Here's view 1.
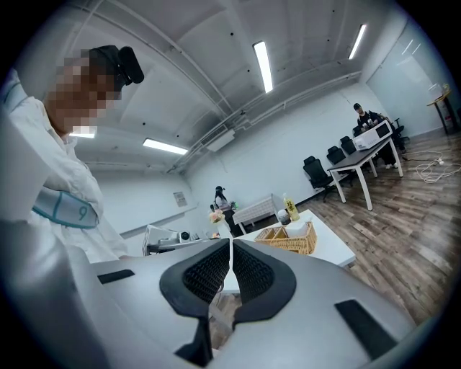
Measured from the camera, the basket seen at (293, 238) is 1.2ft away.
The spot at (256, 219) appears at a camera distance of 10.7ft.
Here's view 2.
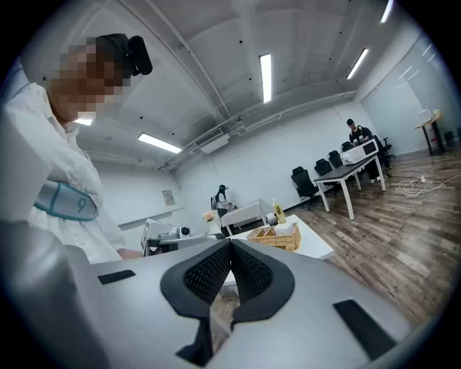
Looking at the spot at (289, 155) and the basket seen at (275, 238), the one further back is the spot at (289, 155).
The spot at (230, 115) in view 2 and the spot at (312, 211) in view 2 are 11.1ft apart.
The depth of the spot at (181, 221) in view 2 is 11.4ft.
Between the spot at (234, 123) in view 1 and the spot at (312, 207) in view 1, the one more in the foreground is the spot at (312, 207) in view 1.
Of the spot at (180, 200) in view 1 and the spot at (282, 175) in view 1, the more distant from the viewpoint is the spot at (180, 200) in view 1.
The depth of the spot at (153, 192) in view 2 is 9.4ft.
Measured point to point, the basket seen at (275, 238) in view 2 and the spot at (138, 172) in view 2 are 11.9ft apart.
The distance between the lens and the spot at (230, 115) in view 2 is 9.4ft.
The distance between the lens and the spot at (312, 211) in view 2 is 7.2ft.
